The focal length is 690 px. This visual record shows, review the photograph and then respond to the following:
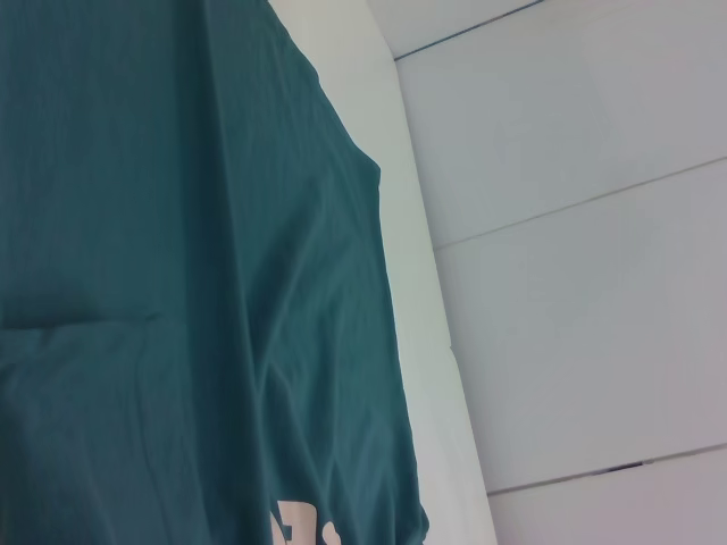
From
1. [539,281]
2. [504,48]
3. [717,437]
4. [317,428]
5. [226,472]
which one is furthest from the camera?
[504,48]

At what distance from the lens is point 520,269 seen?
1.04 m

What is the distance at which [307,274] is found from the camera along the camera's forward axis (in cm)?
51.0

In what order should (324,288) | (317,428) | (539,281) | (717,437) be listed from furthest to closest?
(539,281) > (717,437) > (324,288) > (317,428)

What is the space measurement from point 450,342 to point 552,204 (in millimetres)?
268

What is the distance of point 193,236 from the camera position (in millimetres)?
363

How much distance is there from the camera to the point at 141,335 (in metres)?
0.27

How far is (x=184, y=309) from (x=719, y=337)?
79.4 centimetres

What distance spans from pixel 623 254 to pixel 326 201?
55.2cm

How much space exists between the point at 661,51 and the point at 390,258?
618 millimetres

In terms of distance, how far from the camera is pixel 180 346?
313 mm

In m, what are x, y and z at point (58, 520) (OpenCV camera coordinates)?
(-0.090, 0.074, 0.212)

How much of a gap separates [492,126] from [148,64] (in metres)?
0.85

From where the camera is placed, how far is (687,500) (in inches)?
33.65

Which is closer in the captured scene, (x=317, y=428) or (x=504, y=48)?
(x=317, y=428)

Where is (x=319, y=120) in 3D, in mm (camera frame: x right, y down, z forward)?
(-35, -150, 663)

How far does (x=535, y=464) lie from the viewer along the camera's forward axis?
0.93 metres

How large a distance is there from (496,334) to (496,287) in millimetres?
73

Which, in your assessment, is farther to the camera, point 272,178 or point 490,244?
point 490,244

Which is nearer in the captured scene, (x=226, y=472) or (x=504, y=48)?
(x=226, y=472)

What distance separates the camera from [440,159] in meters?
1.16

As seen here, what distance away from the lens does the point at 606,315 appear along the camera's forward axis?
0.97 meters

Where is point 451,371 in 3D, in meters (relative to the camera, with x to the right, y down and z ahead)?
(0.129, 0.128, 0.937)
